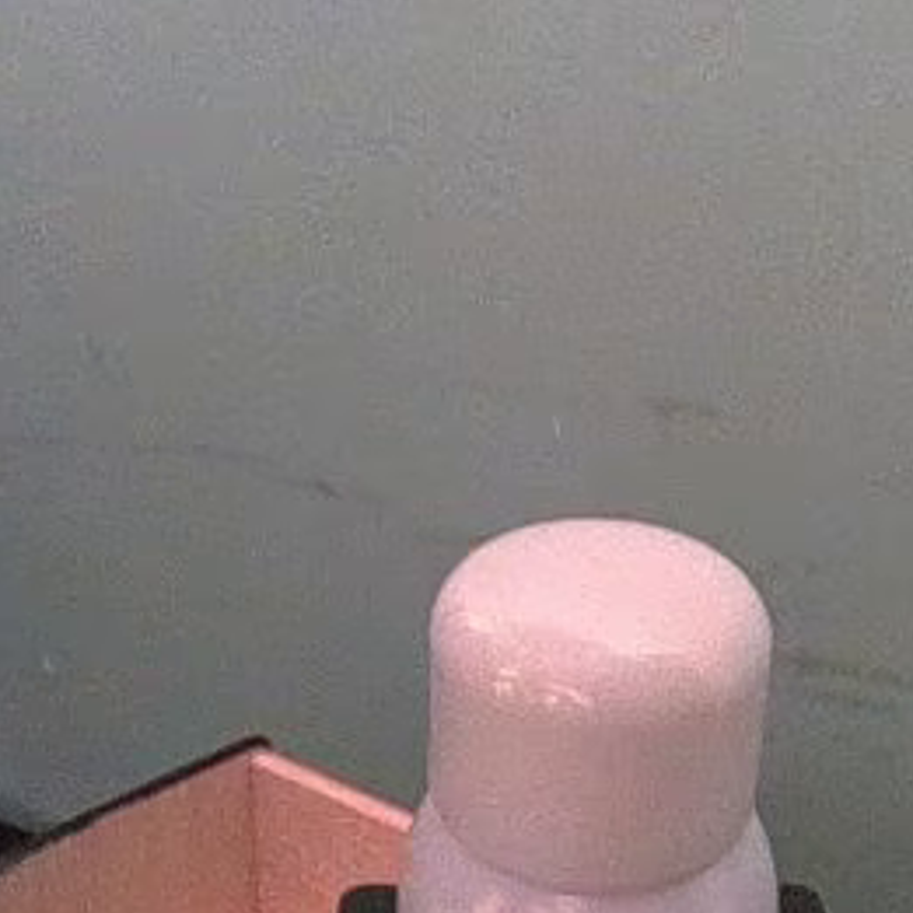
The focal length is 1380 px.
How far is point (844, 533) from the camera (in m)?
0.33
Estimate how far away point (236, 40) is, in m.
0.40
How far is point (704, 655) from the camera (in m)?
0.12
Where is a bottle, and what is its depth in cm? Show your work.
Position in the image: (589, 900)
Edge pixels: (404, 879), (774, 879)
Apparent size = 774 - 404 = 370 px
Real size: about 3.8 cm
Distance from the camera = focal length * real size / apparent size = 1380 * 3.8 / 370 = 14.2 cm
